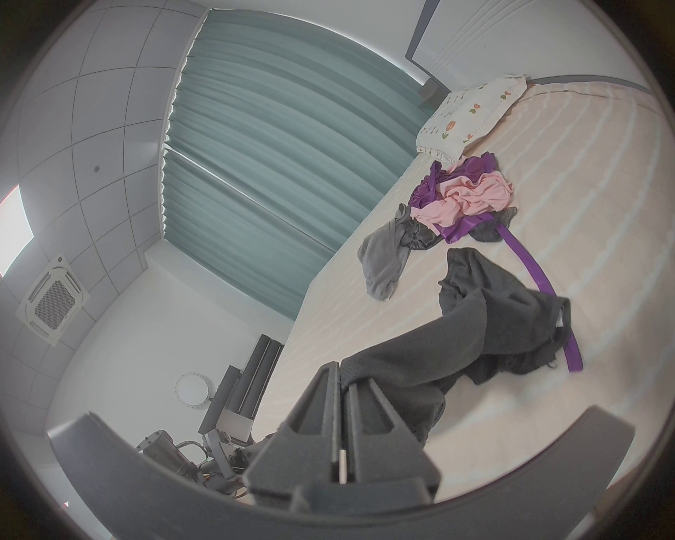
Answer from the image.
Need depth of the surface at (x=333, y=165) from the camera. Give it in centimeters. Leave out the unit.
143.4
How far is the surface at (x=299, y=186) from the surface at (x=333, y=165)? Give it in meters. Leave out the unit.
0.378
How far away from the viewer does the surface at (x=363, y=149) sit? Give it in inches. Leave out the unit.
51.5
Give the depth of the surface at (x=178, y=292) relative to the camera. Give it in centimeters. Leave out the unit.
233.3
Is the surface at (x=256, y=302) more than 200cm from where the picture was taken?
yes
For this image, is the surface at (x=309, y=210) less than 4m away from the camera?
yes
